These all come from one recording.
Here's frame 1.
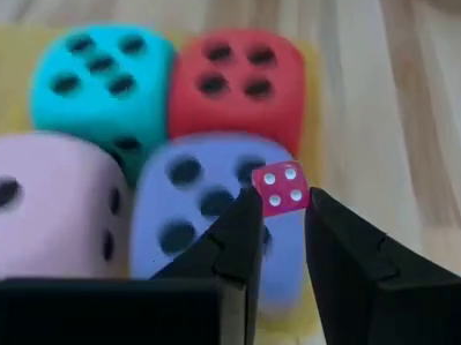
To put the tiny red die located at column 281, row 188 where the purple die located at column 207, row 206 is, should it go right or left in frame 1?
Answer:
left
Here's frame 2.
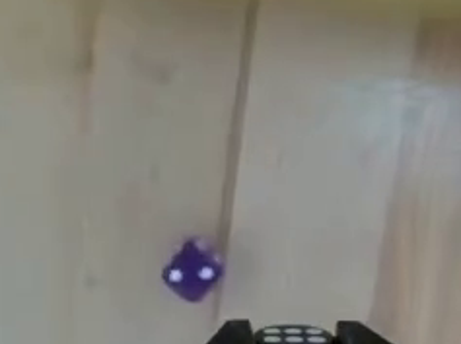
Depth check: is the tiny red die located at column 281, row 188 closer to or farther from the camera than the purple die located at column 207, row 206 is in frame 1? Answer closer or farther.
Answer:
closer
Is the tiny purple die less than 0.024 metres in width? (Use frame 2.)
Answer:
yep
